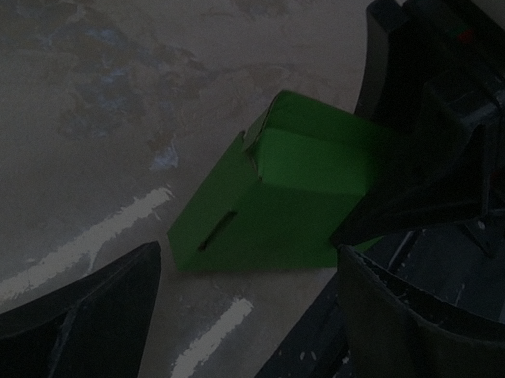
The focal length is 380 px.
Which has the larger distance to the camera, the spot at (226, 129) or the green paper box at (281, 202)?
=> The spot at (226, 129)
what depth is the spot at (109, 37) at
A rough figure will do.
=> About 11 inches
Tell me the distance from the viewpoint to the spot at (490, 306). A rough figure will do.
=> About 14 inches
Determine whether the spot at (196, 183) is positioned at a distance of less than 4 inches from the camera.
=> No
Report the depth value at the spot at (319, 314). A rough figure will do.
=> About 10 inches
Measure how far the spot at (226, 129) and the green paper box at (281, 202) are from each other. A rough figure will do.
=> About 6 inches
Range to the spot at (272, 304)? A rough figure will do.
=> About 10 inches
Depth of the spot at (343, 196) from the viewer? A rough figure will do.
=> About 7 inches
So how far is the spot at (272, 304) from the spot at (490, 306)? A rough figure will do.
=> About 9 inches
